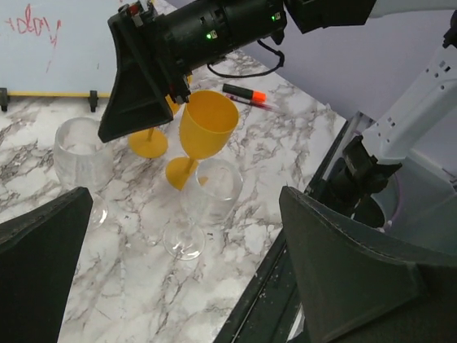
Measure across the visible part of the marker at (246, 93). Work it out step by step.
Real span: about 10.5 cm
Edge pixels: (223, 87), (265, 99)
Apparent span = sqrt((265 - 223)^2 + (99 - 87)^2) = 44 px
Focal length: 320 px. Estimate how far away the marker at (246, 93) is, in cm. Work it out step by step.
Distance = focal length * real span / apparent span = 320 * 10.5 / 44 = 76.4 cm
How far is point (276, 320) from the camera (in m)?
0.465
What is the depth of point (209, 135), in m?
0.437
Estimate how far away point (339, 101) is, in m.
0.857
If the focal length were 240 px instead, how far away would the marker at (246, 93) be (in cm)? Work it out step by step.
Distance = focal length * real span / apparent span = 240 * 10.5 / 44 = 57.3 cm
